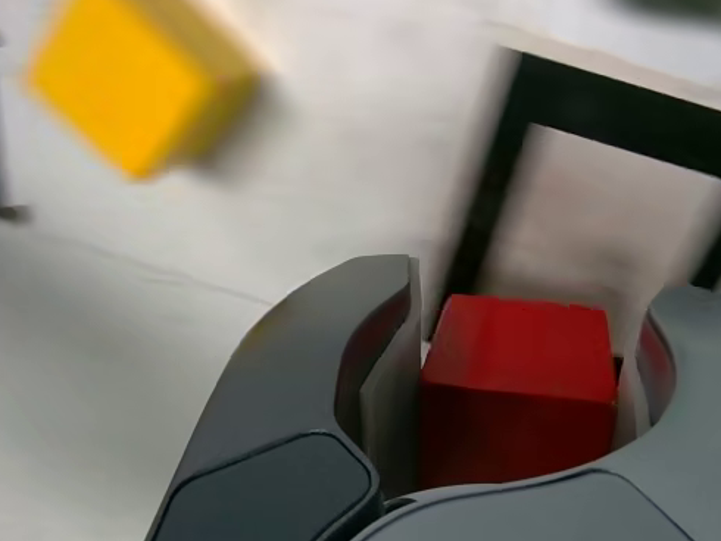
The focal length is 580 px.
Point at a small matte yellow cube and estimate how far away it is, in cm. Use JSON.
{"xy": [134, 65], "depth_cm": 14.8}
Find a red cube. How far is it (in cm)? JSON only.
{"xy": [503, 393], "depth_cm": 10.8}
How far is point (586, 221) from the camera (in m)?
0.19
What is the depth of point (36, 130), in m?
0.21
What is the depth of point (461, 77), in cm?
17.3
